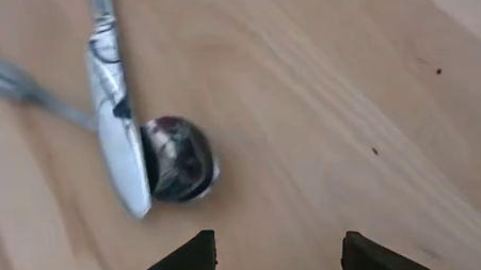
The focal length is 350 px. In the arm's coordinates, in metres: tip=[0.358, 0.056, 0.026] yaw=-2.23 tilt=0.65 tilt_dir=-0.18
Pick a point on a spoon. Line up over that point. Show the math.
Spoon: pixel (177, 160)
Going straight down, the gripper lands at: (302, 245)
Gap right in the image ≈ -0.047 m
Gap up in the image ≈ 0.034 m
Image right, in the arm's axes = (cos(yaw), sin(yaw)) = (cos(-2.23), sin(-2.23)) = (-0.612, -0.790)
Image up, in the arm's axes = (-sin(yaw), cos(yaw)) = (0.790, -0.612)
Move = gap right * image right + gap up * image up = -0.047 * (-0.612, -0.790) + 0.034 * (0.790, -0.612) = (0.056, 0.016) m
Target = tip + move = (0.358, 0.056) + (0.056, 0.016) = (0.414, 0.072) m
Length of the move = sqrt(0.056^2 + 0.016^2) = 0.058 m
Lined up already (within 0.02 m)? 0.058 >= 0.02, so no
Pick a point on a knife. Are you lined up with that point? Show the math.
Knife: pixel (116, 117)
Going straight down, the gripper lands at: (302, 245)
Gap right in the image ≈ -0.084 m
Gap up in the image ≈ 0.060 m
Image right, in the arm's axes = (cos(yaw), sin(yaw)) = (cos(-2.23), sin(-2.23)) = (-0.612, -0.790)
Image up, in the arm's axes = (-sin(yaw), cos(yaw)) = (0.790, -0.612)
Move = gap right * image right + gap up * image up = -0.084 * (-0.612, -0.790) + 0.060 * (0.790, -0.612) = (0.099, 0.030) m
Target = tip + move = (0.358, 0.056) + (0.099, 0.030) = (0.457, 0.086) m
Length of the move = sqrt(0.099^2 + 0.030^2) = 0.103 m
Lined up (within 0.02 m)? 0.103 >= 0.02, so no
